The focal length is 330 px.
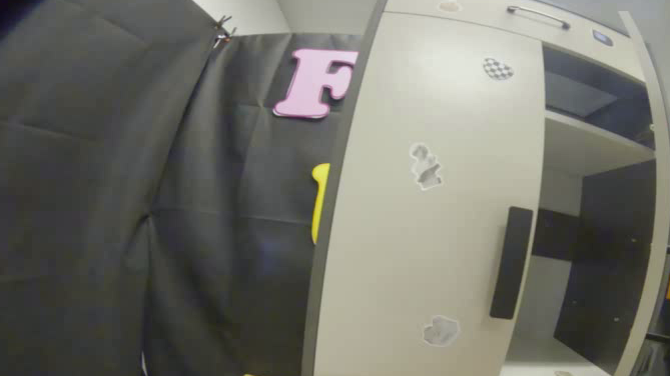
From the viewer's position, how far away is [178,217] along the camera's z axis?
885 millimetres

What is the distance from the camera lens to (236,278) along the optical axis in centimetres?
88.6

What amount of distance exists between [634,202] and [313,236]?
2.555ft

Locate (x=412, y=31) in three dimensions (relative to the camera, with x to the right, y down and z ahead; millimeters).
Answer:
(100, -277, 425)

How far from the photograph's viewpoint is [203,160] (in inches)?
36.19

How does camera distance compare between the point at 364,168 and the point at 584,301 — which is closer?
the point at 364,168

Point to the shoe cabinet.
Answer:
[514, 10]

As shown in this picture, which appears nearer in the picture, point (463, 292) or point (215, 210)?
point (463, 292)

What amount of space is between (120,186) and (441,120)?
2.579 ft

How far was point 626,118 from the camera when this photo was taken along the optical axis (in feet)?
1.389

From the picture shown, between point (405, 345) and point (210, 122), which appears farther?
point (210, 122)

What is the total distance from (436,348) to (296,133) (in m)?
0.775

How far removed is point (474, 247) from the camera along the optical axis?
0.355 metres

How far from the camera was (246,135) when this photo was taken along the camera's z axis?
0.963m

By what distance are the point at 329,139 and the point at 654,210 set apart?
2.691 feet

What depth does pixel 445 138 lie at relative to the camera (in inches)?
15.14

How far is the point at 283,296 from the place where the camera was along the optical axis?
86.4cm

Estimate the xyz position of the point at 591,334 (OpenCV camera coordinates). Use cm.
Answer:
(50.3, 30.3, 41.5)
